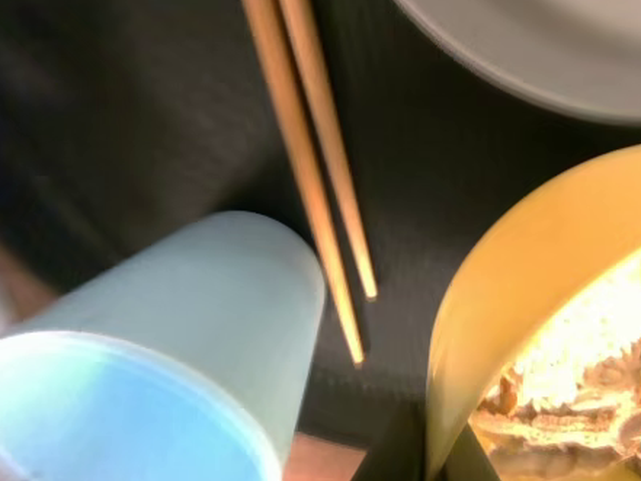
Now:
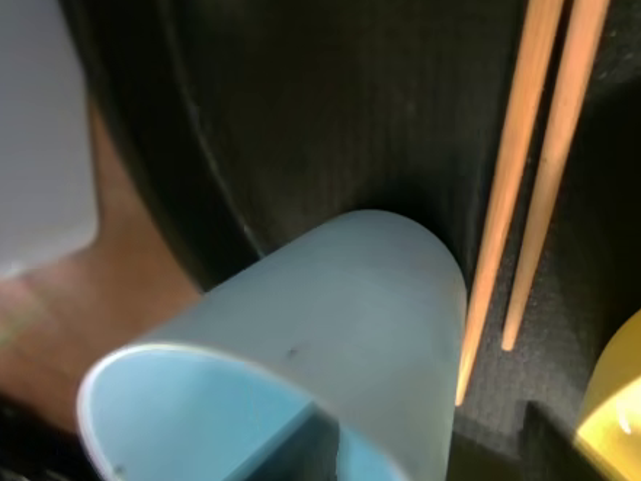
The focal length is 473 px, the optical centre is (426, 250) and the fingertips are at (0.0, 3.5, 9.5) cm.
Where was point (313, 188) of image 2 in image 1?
[168, 211]
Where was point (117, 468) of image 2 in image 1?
[33, 474]
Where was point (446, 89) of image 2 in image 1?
[226, 95]
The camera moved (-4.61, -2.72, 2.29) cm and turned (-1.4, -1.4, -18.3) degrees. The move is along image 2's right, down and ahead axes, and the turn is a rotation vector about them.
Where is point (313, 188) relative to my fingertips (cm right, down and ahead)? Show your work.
In image 1: (168, 211)
Lens distortion: small
Without the rotation = (168, 211) rotated by (1.4, 1.4, 18.3) degrees = (208, 123)
Shift in x = 208 - 313 = -105 px
Pixels from centre = 208 - 426 = -218 px
Depth = (focal length × move right - pixels from centre × move ahead) / shift = (473 × (-4.61) - (-218) × 2.29) / (-105) = (-2180.53 - (-499.22)) / (-105) = -1681.31 / (-105) = 16.0 cm
Right of the camera = (x - centre x) × depth / focal length = (313 - 426) × 16.0 / 473 = -3.8 cm
Down from the camera = (y - centre y) × depth / focal length = (188 - 250) × 16.0 / 473 = -2.1 cm
Offset = (right, down, depth) - fingertips = (-3.8, -2.1, 16.0) - (0.0, 3.5, 9.5) = (-3.8, -5.6, 6.5) cm
If I closed now, would that point be between the fingertips? no
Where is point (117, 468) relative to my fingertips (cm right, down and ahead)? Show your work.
In image 1: (33, 474)
Lens distortion: small
Without the rotation = (33, 474) rotated by (1.4, 1.4, 18.3) degrees = (8, 327)
Shift in y = 327 - 468 = -141 px
Pixels from centre = 327 - 250 = 77 px
Depth = (focal length × move down - pixels from centre × move ahead) / shift = (473 × (-2.72) - 77 × 2.29) / (-141) = (-1286.56 - 176.33) / (-141) = -1462.89 / (-141) = 10.4 cm
Right of the camera ≈ -6.9 cm
Down from the camera ≈ 4.9 cm
Offset = (right, down, depth) - fingertips = (-6.9, 4.9, 10.4) - (0.0, 3.5, 9.5) = (-6.9, 1.4, 0.9) cm
If I closed now, would that point be between the fingertips? no
